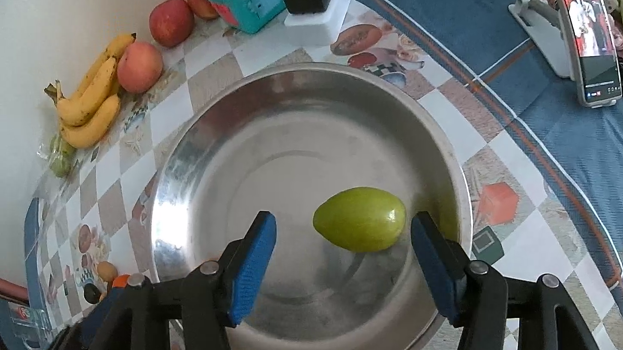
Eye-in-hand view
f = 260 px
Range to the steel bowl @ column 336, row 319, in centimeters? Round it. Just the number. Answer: 15
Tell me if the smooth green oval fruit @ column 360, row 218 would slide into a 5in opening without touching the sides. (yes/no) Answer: Yes.
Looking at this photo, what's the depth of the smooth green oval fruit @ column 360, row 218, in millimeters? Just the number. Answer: 139
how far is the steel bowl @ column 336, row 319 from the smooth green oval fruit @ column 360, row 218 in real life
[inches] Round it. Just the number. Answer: 3
